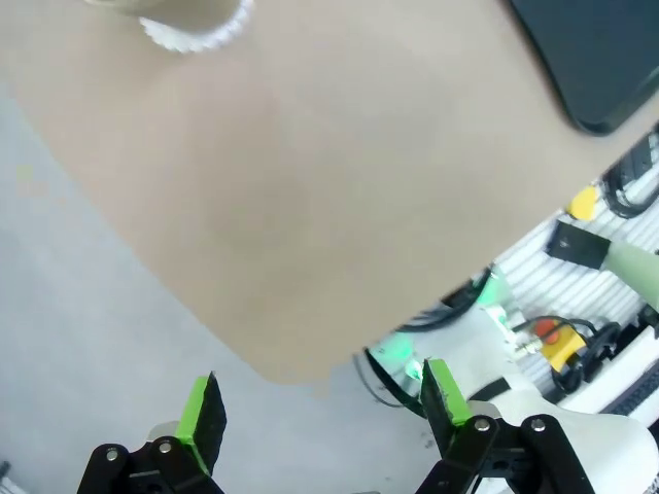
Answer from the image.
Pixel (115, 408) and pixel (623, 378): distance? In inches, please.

57.2 inches

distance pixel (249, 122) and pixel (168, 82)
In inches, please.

3.0 inches

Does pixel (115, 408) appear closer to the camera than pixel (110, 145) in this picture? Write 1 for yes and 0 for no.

0

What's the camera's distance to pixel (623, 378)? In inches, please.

24.4 inches

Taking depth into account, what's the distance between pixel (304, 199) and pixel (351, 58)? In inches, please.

4.9 inches

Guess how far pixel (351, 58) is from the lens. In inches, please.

10.8 inches

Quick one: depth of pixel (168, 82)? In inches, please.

10.4 inches

